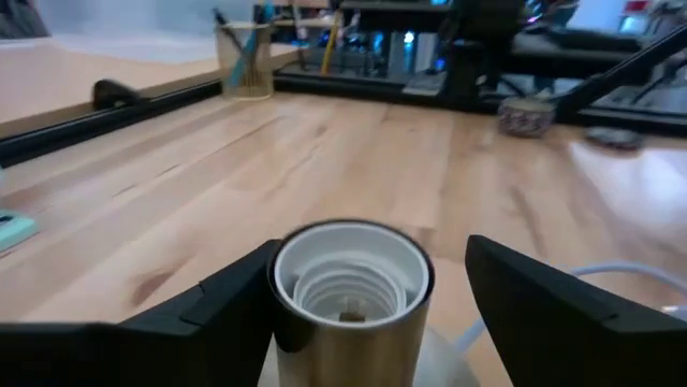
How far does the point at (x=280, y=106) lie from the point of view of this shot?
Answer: 19.8 in from the camera.
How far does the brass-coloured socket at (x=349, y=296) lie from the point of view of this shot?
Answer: 3.8 in from the camera.
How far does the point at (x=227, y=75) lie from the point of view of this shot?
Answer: 20.5 in from the camera.
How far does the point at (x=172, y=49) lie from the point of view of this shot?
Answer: 29.5 in from the camera.
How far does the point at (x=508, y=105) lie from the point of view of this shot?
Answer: 16.7 in from the camera.
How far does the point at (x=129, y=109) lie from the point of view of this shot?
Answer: 16.2 in from the camera.
